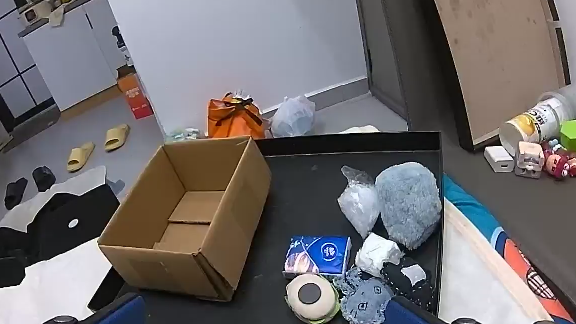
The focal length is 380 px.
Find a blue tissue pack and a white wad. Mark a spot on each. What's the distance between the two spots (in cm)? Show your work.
Blue tissue pack: pixel (317, 255), depth ~ 41.6 cm
White wad: pixel (377, 254), depth ~ 38.0 cm
Difference in the image plane ~ 6.0 cm
Depth difference = 41.6 - 38.0 = 3.6 cm
Distance = sqrt(difference in the image plane**2 + depth difference**2) = sqrt(6.0**2 + 3.6**2) = 7.0 cm
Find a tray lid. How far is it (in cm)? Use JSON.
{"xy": [485, 17], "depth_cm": 50.9}
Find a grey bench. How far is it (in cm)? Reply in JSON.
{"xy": [555, 218], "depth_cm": 39.7}
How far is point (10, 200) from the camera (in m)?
1.698
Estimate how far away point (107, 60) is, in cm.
224.5
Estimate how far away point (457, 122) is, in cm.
54.5
